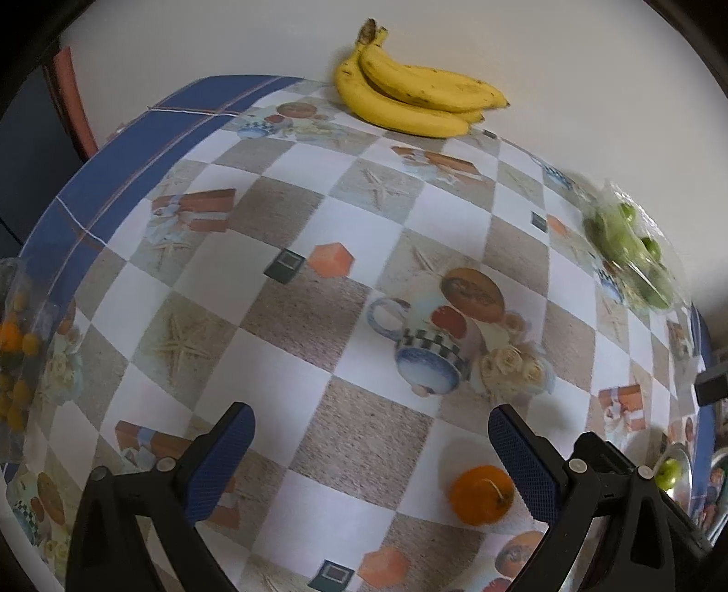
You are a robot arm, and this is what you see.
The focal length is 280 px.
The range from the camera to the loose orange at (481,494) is 11 cm.
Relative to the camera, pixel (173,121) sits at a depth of 28 cm.
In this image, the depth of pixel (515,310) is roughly 19 cm.
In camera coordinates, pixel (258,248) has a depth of 19 cm.
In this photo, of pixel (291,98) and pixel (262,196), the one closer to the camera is pixel (262,196).
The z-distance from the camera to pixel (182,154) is 24 cm.
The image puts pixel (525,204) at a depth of 25 cm.
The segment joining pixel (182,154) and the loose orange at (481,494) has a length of 39 cm.
